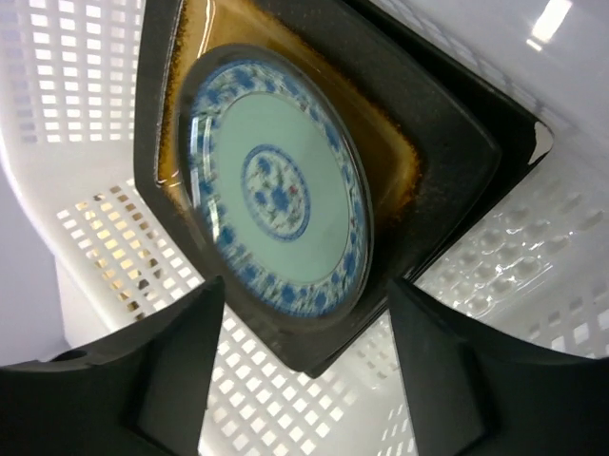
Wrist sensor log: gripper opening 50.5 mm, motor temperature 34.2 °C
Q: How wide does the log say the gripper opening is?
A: 50.5 mm
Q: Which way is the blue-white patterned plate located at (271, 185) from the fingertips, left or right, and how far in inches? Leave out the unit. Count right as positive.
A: -0.7
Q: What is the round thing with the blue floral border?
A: a plate
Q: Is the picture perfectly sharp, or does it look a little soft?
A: It looks a little soft, with some blur in places.
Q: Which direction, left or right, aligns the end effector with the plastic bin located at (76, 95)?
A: left
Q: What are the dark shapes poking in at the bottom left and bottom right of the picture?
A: They look like the two fingers of the gripper.
